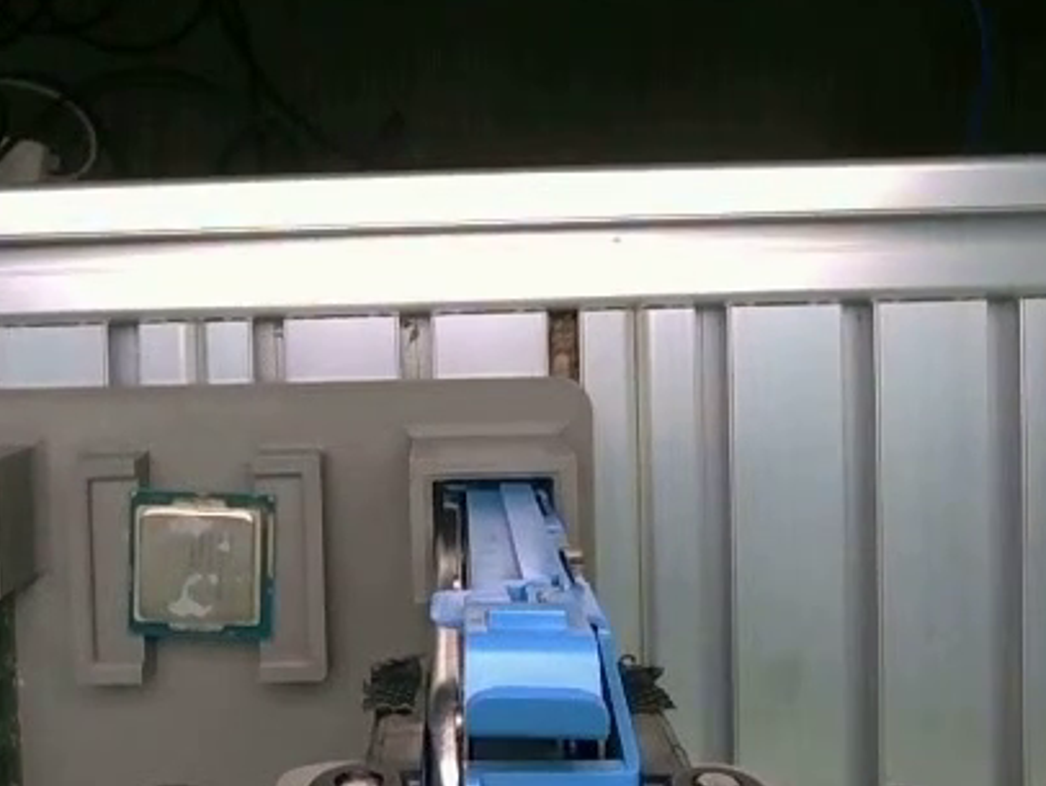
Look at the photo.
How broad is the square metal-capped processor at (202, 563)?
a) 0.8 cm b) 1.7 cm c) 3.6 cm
c) 3.6 cm
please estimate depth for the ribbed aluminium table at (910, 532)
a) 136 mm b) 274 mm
b) 274 mm
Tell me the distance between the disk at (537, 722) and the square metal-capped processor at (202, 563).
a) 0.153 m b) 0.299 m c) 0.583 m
a) 0.153 m
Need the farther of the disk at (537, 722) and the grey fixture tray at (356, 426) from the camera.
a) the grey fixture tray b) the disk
a) the grey fixture tray
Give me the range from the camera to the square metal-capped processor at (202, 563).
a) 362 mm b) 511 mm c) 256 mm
c) 256 mm
